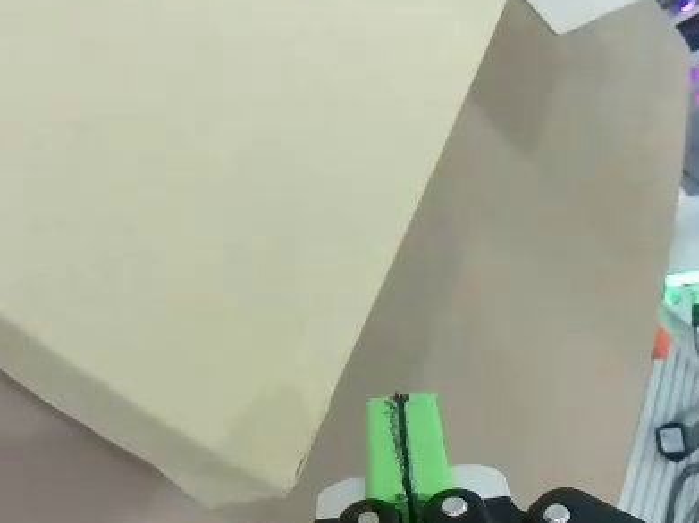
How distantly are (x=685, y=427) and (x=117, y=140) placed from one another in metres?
0.788

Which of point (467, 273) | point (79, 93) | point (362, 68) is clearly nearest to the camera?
point (79, 93)

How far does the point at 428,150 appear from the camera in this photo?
0.261 meters

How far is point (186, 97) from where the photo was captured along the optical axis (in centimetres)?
19.8

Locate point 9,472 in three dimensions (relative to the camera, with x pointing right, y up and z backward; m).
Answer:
(-0.149, -0.093, -0.248)

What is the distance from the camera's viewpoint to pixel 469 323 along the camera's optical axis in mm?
421

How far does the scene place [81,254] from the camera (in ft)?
0.553

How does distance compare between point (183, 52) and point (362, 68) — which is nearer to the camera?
point (183, 52)

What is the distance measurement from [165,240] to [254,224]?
0.103 ft

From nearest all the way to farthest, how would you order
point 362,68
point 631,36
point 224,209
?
point 224,209, point 362,68, point 631,36

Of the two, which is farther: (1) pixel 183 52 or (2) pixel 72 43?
(1) pixel 183 52

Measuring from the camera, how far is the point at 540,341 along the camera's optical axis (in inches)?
18.05

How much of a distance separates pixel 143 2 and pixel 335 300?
119mm

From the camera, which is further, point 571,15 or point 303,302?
point 571,15

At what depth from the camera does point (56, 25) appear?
0.575ft

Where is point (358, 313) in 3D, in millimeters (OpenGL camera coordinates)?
(3, -18, -224)

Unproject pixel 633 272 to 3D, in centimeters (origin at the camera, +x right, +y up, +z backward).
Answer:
(26.0, -0.9, -55.5)

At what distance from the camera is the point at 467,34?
294mm

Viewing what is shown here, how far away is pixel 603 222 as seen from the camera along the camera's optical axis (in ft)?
1.769

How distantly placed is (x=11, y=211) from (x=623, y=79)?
625mm

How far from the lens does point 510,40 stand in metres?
0.521

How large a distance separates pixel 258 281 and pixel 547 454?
32.5 centimetres

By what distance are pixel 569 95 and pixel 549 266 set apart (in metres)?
0.176
